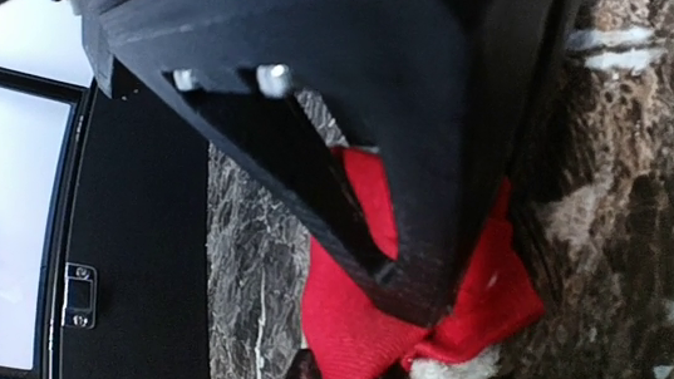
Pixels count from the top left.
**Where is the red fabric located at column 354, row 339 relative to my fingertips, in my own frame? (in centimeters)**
right: 0.1, up: 2.0, back: 1.0

